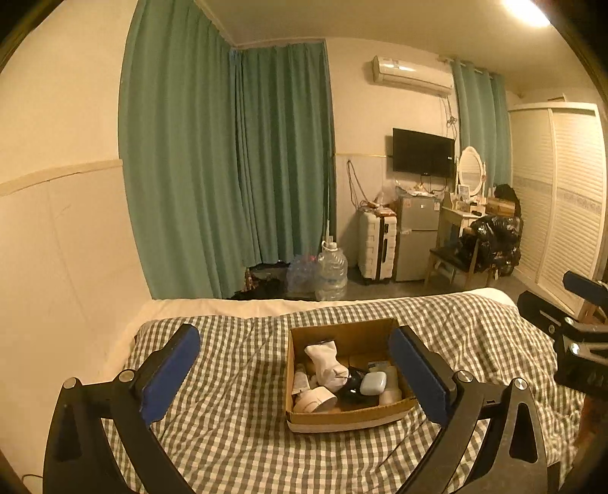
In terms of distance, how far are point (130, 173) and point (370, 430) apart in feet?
3.221

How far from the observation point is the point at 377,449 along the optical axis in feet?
0.825

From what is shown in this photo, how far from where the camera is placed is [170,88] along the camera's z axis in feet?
2.480

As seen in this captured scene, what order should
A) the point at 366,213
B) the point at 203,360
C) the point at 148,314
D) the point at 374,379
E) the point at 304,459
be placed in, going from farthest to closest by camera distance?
the point at 366,213
the point at 148,314
the point at 203,360
the point at 374,379
the point at 304,459

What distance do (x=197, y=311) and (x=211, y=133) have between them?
117.1 centimetres

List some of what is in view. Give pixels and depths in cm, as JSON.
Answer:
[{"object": "shallow brown cardboard box", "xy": [348, 416], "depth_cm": 25.2}, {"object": "rolled white sock", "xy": [326, 360], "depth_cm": 35.0}, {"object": "pale blue earbud case", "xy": [372, 383], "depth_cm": 31.9}, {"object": "green-checked quilt", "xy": [236, 425], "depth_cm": 29.2}]

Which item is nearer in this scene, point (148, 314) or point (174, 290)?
point (148, 314)

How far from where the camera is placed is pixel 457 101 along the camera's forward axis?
1.471m

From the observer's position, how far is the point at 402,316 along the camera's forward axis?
488mm

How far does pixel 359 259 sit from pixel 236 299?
1083mm

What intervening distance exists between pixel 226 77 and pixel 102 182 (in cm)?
167.1

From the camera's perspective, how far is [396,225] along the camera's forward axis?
1692mm

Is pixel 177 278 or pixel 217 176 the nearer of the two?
pixel 177 278

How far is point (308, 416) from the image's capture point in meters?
0.254

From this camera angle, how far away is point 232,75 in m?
1.521

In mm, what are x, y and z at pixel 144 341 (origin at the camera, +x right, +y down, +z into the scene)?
(-315, 168, 395)

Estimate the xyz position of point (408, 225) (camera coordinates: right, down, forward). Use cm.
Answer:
(88.0, -27.9, 164.6)

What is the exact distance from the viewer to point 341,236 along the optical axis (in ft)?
6.940
